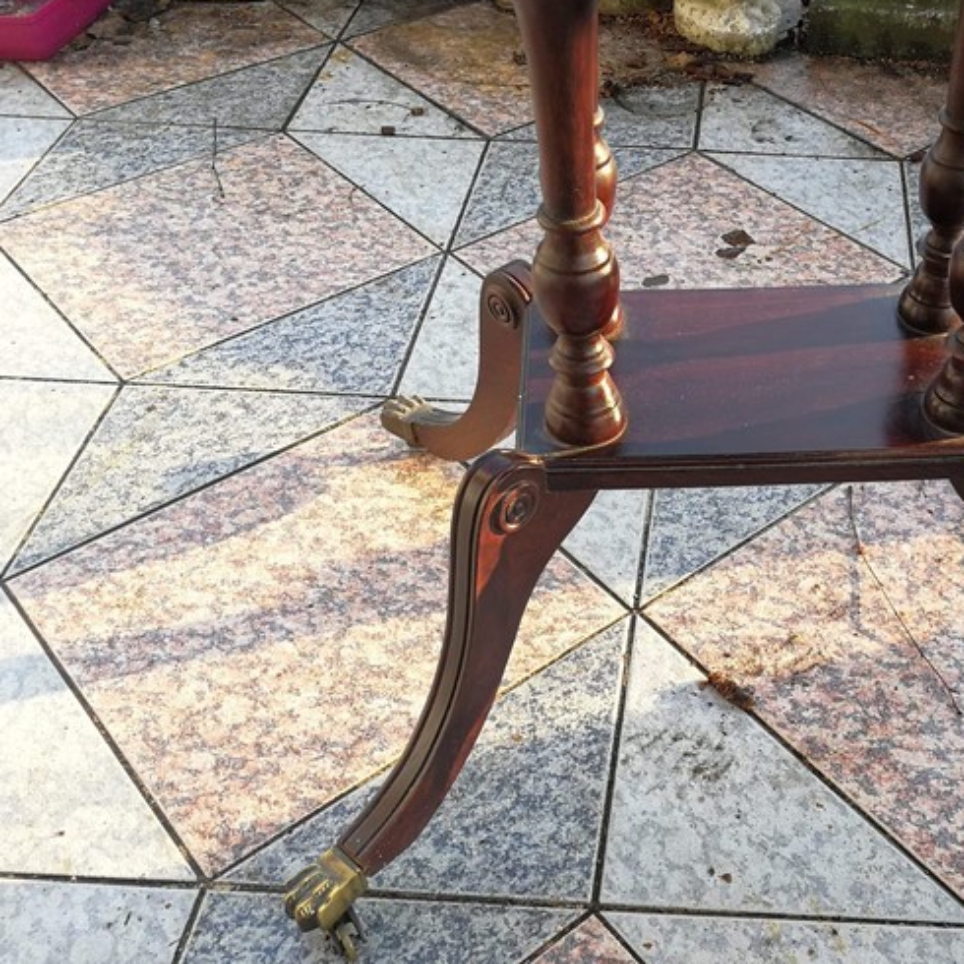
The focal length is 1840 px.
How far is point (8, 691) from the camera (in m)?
1.094
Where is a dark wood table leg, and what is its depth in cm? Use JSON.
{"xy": [959, 134], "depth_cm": 99.9}
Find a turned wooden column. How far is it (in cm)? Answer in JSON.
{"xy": [567, 172], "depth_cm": 84.5}
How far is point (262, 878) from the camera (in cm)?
100.5
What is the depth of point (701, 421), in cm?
95.5
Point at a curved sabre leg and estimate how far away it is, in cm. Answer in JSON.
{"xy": [463, 675], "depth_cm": 94.7}
